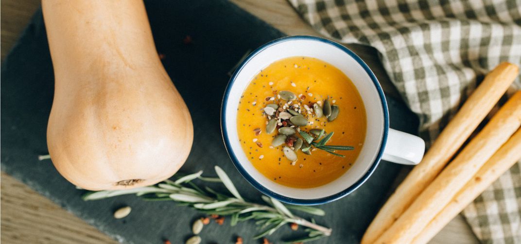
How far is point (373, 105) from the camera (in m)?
0.37
